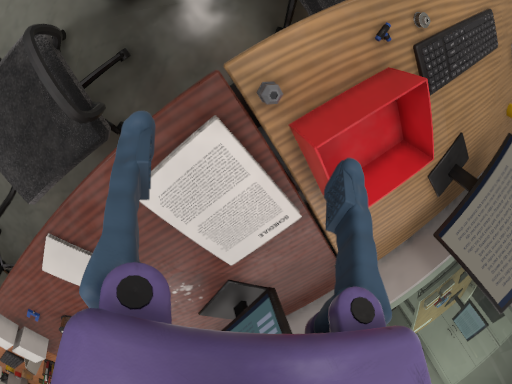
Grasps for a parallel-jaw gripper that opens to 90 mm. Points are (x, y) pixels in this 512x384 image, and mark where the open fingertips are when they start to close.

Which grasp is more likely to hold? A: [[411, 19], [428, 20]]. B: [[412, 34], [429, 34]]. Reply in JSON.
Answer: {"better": "A", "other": "misses"}

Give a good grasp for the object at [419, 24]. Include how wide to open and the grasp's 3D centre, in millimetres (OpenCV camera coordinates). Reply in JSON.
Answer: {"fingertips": [[418, 7], [420, 32]], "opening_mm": 58, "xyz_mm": [357, -375, 364]}

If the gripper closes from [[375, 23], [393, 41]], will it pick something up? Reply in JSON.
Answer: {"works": true}

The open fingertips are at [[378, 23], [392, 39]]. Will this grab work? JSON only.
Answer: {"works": true}

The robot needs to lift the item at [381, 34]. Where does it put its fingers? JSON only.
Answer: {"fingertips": [[376, 25], [390, 44]]}

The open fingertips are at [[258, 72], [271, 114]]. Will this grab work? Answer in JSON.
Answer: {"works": true}

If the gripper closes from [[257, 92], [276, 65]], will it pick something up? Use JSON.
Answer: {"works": false, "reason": "finger_hits_object"}

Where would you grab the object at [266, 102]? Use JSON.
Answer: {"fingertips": [[259, 106], [277, 78]]}

